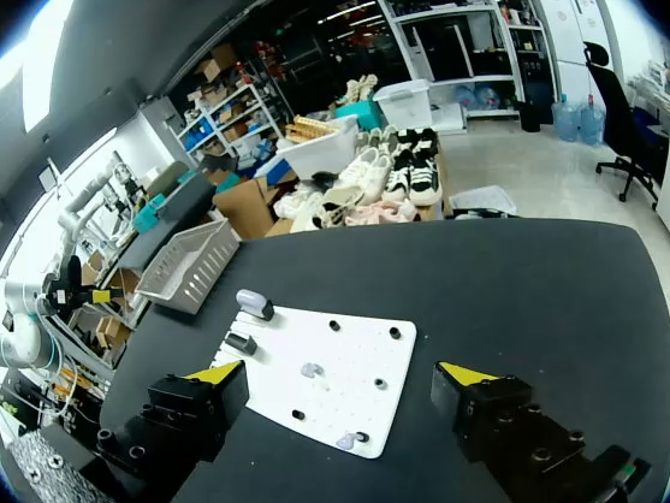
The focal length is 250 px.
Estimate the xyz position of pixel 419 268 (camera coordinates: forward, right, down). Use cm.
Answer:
(33.4, 11.5, 2.3)

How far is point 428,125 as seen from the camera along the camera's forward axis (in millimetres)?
1203

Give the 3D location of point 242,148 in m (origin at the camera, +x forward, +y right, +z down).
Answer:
(3.460, -1.400, -1.582)

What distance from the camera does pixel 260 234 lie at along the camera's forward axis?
5.623ft

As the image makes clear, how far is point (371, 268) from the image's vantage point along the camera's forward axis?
0.372m

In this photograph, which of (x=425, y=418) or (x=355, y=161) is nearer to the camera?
(x=425, y=418)

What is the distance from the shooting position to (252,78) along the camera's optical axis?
273.3 centimetres

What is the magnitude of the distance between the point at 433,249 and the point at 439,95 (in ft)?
9.920

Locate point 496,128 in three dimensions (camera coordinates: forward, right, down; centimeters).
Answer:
(212.9, 173.2, -139.4)

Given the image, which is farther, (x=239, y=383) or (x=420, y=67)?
(x=420, y=67)

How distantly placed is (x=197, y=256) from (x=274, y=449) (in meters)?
0.419

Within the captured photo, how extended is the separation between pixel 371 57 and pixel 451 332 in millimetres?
3704

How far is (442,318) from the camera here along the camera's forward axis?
26.8cm

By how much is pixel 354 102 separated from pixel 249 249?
1240mm

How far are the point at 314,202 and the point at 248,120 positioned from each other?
3.338 meters

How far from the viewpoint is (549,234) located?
27.1cm

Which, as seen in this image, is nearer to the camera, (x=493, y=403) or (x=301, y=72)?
(x=493, y=403)

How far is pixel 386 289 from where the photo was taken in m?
0.333

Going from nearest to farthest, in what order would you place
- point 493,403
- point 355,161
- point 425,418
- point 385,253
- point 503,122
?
point 493,403 < point 425,418 < point 385,253 < point 355,161 < point 503,122

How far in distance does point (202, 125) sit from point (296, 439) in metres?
4.758

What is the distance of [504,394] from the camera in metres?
0.066

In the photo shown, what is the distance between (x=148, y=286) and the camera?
0.652m

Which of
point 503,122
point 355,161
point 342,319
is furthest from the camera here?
point 503,122
